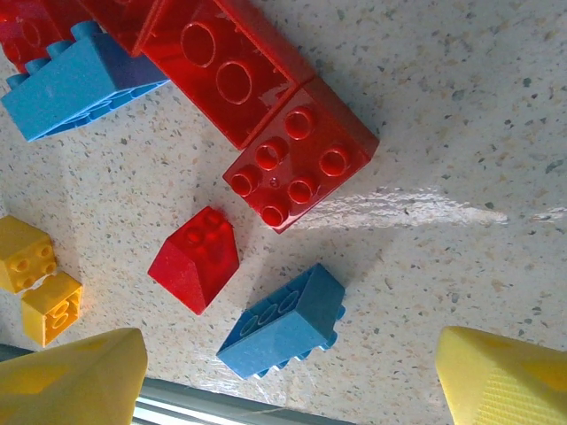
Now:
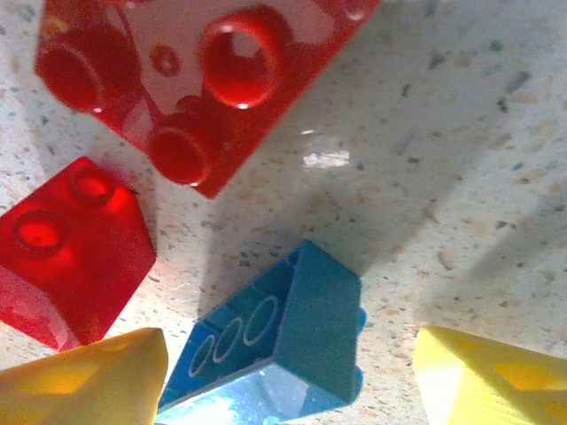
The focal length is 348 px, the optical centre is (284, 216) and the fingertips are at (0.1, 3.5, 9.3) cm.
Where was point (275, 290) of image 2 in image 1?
[297, 288]
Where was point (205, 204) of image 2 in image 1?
[267, 237]
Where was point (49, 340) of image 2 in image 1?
[188, 297]
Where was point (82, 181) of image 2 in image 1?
[209, 216]
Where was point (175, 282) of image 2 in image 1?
[238, 282]
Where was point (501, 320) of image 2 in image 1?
[420, 323]
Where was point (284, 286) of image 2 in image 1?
[302, 285]
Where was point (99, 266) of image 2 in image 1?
[213, 259]
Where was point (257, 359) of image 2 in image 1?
[285, 313]
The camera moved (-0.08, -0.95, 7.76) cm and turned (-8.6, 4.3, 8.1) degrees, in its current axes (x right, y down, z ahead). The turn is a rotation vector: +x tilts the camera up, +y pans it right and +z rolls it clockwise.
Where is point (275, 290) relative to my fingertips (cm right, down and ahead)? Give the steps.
Match in image 1: (297, 288)
Lens distortion: small
Without the rotation = (297, 288) rotated by (8.6, -4.3, -8.1) degrees = (277, 234)
Shift in y = 234 - 290 = -56 px
Pixels from centre = 234 - 216 = 18 px
Depth = (focal length · move down - pixels from centre · move ahead) / shift = (348 · (-0.95) - 18 · 7.76) / (-56) = (-330.6 - 139.68) / (-56) = -470.28 / (-56) = 8.4 cm
Right of the camera = (x - centre x) · depth / focal length = (275 - 284) · 8.4 / 348 = -0.2 cm
Down from the camera = (y - centre y) · depth / focal length = (290 - 216) · 8.4 / 348 = 1.8 cm
Offset = (right, down, depth) - fingertips = (-0.2, 1.8, 8.4) - (0.1, 3.5, 9.3) = (-0.3, -1.7, -0.9) cm
Is that point where the fingertips would close? no
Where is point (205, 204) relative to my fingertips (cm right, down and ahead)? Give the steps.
Match in image 1: (267, 237)
Lens distortion: small
Without the rotation = (267, 237) rotated by (8.6, -4.3, -8.1) degrees = (240, 189)
Shift in x = 240 - 205 = 35 px
Pixels from centre = 240 - 284 = -44 px
Depth = (focal length · move right - pixels from centre · move ahead) / shift = (348 · (-0.08) - (-44) · 7.76) / 35 = (-27.84 - (-341.44)) / 35 = 313.6 / 35 = 9.0 cm
Right of the camera = (x - centre x) · depth / focal length = (205 - 284) · 9.0 / 348 = -2.0 cm
Down from the camera = (y - centre y) · depth / focal length = (204 - 216) · 9.0 / 348 = -0.3 cm
Offset = (right, down, depth) - fingertips = (-2.0, -0.3, 9.0) - (0.1, 3.5, 9.3) = (-2.1, -3.8, -0.3) cm
Is that point where the fingertips would close? no
